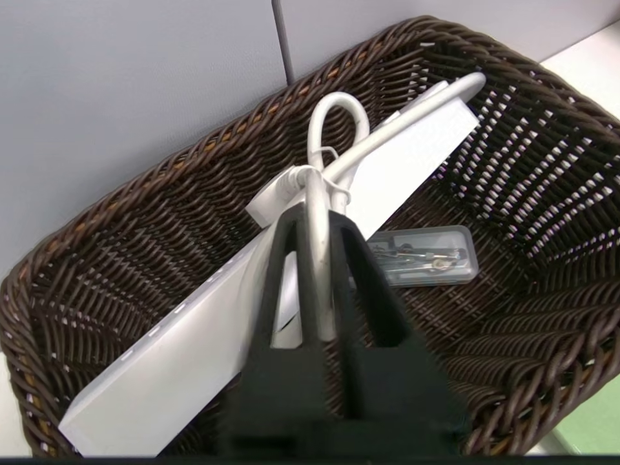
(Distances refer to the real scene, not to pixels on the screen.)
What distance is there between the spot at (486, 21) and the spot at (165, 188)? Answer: 0.243 m
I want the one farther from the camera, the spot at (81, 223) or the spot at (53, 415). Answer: the spot at (81, 223)
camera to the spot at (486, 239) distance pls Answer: 0.282 m
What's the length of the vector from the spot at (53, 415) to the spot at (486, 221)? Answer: 0.266 m
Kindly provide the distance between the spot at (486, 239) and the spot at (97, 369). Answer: 0.246 m
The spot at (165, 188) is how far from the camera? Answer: 0.218 m
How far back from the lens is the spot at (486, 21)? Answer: 0.292 m
